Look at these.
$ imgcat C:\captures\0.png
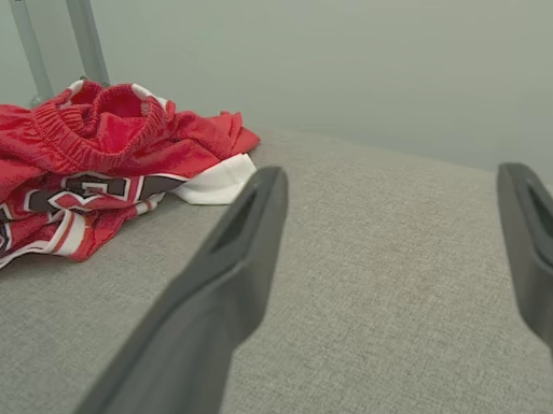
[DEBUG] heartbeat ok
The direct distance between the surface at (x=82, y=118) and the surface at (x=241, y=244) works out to 348 millimetres.
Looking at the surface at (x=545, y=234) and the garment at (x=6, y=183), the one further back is the garment at (x=6, y=183).
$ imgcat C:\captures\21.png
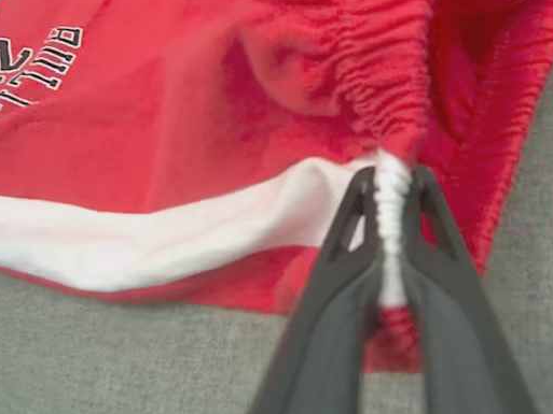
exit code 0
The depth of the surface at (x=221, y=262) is 148 millimetres.
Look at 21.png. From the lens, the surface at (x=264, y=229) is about 135 millimetres away.
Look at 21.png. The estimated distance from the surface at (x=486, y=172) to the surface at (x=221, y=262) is 72 millimetres.
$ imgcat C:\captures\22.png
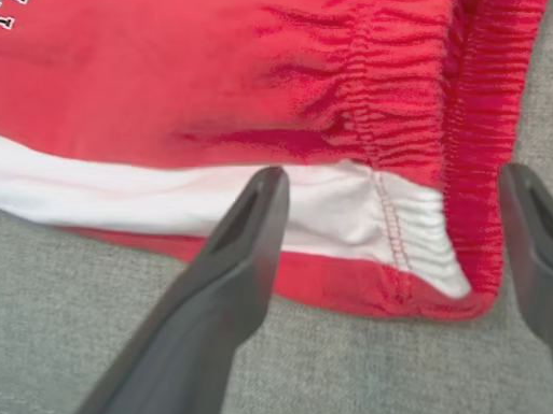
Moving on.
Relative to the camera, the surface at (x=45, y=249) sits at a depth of 186 millimetres.
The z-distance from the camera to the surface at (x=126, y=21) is 149 millimetres.
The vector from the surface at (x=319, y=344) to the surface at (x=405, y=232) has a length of 42 millimetres.
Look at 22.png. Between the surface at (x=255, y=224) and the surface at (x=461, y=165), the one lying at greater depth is the surface at (x=461, y=165).
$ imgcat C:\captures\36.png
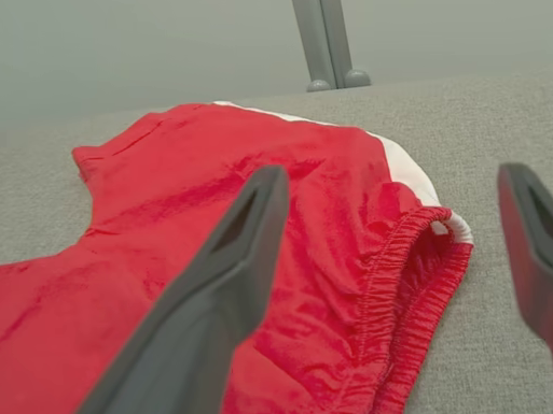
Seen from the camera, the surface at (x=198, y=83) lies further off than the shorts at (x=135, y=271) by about 530 millimetres.
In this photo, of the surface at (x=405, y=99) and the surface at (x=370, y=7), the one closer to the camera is the surface at (x=405, y=99).
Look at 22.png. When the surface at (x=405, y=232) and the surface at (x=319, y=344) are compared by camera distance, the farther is the surface at (x=319, y=344).
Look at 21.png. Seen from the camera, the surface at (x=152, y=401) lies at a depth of 167 millimetres.
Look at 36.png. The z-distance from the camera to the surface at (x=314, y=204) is 296 millimetres.
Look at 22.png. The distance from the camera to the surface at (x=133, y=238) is 163 millimetres.
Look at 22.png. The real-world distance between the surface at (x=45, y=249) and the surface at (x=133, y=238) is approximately 39 millimetres.
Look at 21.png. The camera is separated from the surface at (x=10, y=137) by 213 millimetres.
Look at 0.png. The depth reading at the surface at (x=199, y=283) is 83 millimetres.
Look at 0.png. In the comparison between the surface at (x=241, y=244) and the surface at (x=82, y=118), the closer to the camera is the surface at (x=241, y=244).
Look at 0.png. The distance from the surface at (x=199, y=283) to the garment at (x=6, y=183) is 315 millimetres.
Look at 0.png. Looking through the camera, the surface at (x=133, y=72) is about 1069 millimetres away.
